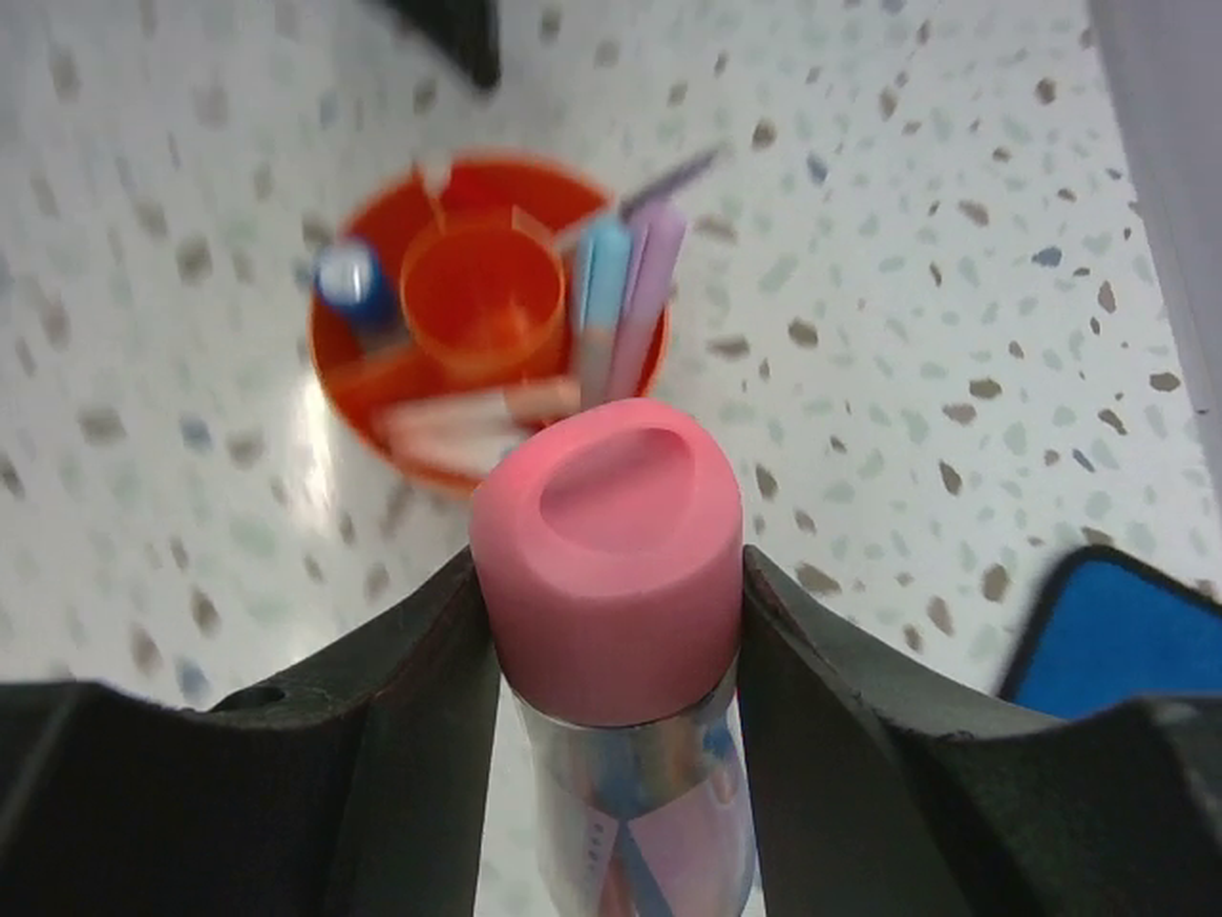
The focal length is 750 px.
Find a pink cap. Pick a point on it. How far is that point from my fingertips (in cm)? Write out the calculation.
Where the fingertips would meet: pixel (619, 560), depth ≈ 14.9 cm
Pink cap: pixel (608, 520), depth ≈ 10.7 cm
Ahead = object depth - fingertip depth = 10.7 - 14.9 = -4.2 cm
Right of the fingertips ≈ -0.1 cm
Down from the fingertips ≈ -1.1 cm
Distance = √(ahead² + right² + down²) = √((-4.2)² + (-0.1)² + (-1.1)²) = 4.3 cm
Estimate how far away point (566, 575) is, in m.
0.101
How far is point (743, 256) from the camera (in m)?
0.435
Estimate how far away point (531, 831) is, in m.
0.352
